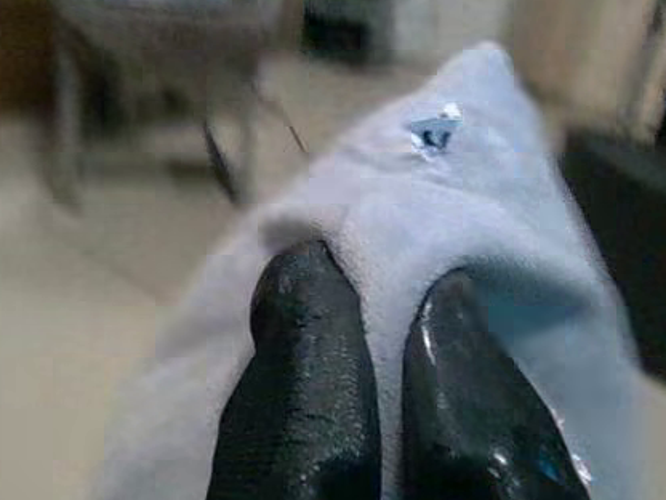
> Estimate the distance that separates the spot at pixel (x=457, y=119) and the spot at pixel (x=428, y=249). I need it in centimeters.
4.5 centimeters.
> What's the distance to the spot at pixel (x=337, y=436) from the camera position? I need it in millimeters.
61 millimeters.
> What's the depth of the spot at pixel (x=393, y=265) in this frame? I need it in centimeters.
8.5 centimeters.
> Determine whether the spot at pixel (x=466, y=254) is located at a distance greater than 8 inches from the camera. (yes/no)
No.
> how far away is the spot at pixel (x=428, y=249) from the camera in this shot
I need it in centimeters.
8.9 centimeters.
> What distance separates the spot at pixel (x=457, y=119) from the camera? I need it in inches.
4.9 inches.
